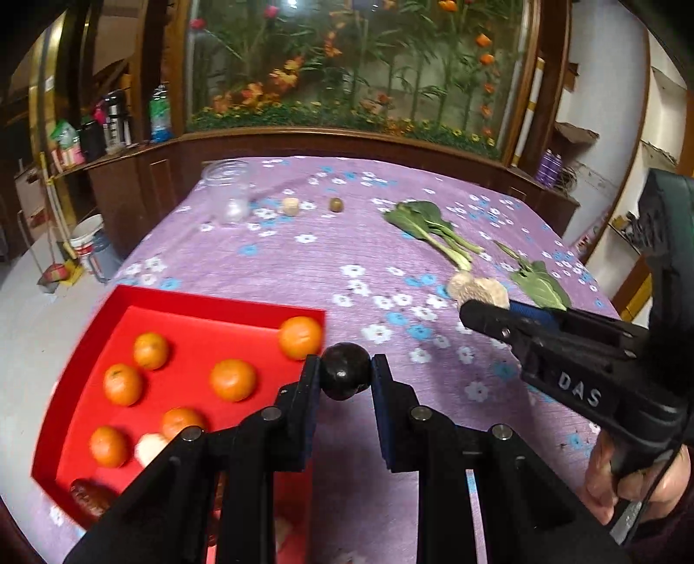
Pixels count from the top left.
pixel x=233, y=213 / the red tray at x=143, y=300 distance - 19 cm
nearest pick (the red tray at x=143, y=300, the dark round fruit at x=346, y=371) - the dark round fruit
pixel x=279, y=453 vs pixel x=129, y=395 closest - pixel x=279, y=453
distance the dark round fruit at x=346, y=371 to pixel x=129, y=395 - 18 cm
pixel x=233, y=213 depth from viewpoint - 36 cm
